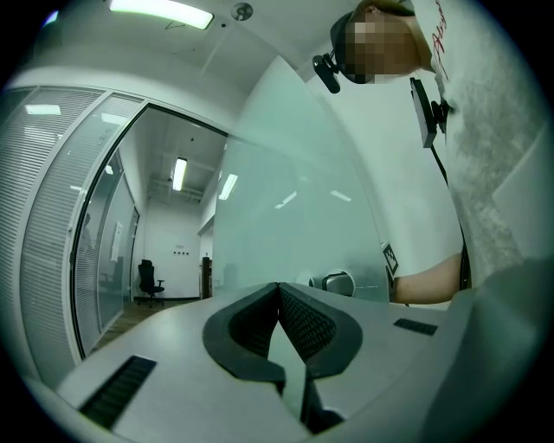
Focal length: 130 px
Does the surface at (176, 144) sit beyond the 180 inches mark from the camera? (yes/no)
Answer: no
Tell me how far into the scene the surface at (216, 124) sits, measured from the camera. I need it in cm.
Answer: 102.5 centimeters
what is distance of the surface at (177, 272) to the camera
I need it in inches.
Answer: 117.4 inches
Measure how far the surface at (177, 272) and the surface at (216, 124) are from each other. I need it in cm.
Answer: 376.8 centimeters
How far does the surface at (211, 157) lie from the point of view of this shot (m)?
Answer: 2.860 meters
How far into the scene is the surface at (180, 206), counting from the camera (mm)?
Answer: 3504 millimeters
